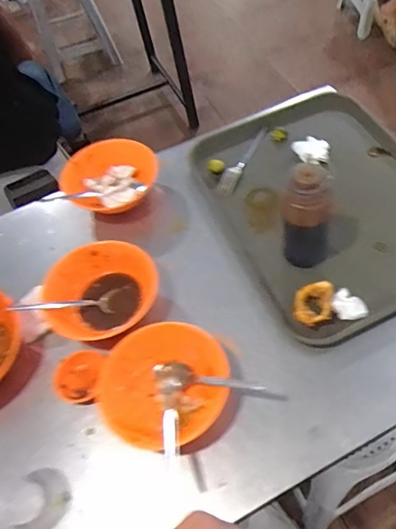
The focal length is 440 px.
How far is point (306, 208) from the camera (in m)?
0.58
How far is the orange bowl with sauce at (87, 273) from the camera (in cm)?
64.3
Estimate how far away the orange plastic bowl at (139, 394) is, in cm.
56.4
